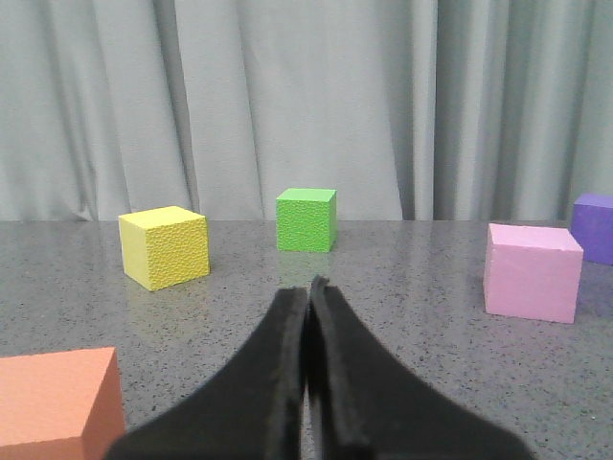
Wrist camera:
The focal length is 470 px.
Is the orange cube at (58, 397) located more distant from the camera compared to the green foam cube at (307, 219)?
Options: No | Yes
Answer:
No
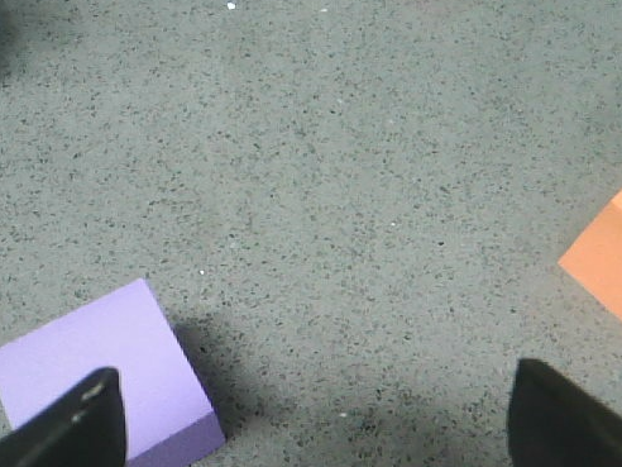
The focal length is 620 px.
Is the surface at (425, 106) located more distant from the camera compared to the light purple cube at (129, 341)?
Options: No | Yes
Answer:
Yes
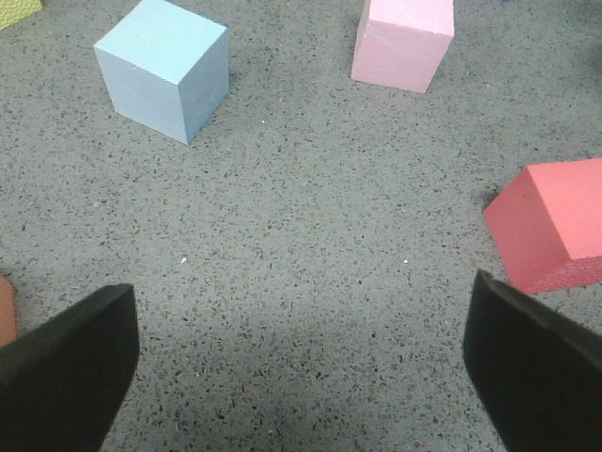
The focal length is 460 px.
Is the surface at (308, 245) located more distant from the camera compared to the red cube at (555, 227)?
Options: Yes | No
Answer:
Yes
